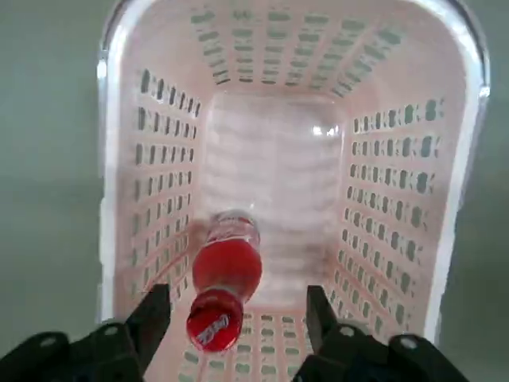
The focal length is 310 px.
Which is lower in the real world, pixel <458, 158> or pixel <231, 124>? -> Pixel <231, 124>.
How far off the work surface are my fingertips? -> ~7.1 inches.
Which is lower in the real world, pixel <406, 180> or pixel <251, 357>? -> Pixel <251, 357>.
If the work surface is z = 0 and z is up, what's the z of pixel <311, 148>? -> ~0.0 inches.
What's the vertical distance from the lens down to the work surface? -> ~12.9 inches.
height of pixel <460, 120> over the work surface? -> ~6.3 inches.
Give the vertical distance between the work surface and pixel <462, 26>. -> ~6.6 inches.
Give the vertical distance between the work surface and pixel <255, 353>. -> ~2.8 inches.
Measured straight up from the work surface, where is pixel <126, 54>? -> ~6.3 inches.
